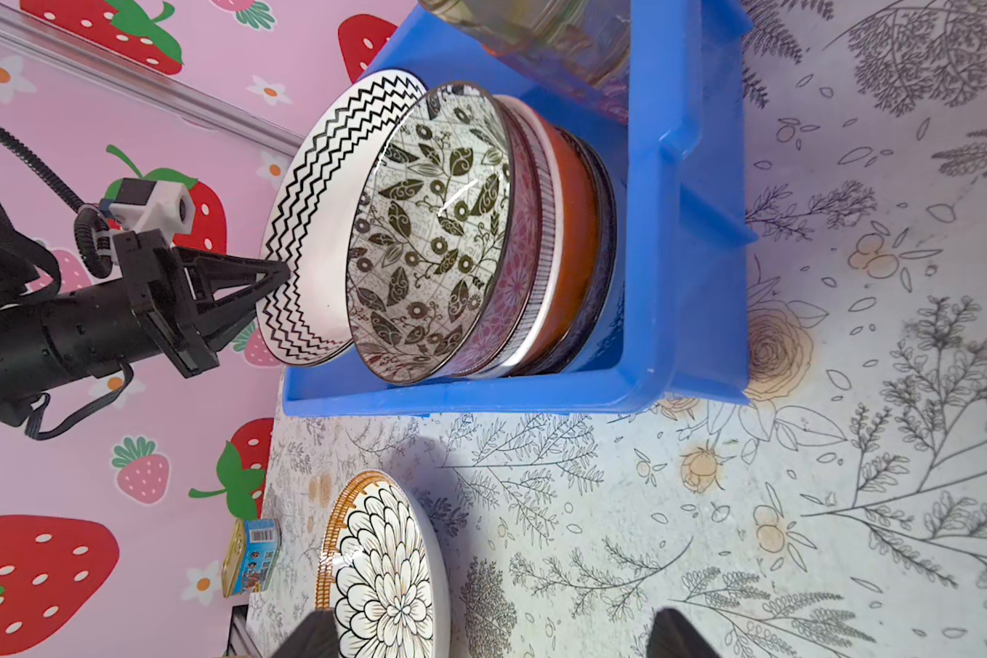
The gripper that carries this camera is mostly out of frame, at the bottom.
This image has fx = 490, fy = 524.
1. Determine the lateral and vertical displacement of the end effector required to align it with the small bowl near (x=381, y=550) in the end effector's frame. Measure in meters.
left 0.094 meters; down 0.247 meters
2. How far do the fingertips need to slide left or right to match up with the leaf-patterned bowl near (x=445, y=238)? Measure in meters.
left 0.023 meters
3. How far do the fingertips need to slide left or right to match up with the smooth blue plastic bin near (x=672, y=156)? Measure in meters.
right 0.059 meters
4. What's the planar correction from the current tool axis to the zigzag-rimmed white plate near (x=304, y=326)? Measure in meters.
left 0.144 meters; down 0.063 meters
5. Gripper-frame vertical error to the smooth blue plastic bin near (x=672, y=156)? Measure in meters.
up 0.072 meters
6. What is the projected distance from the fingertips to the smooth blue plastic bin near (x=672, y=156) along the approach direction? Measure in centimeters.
~10.4 centimeters
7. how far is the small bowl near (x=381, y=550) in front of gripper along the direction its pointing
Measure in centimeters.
~25.7 centimeters
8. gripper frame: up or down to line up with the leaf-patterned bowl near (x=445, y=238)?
up
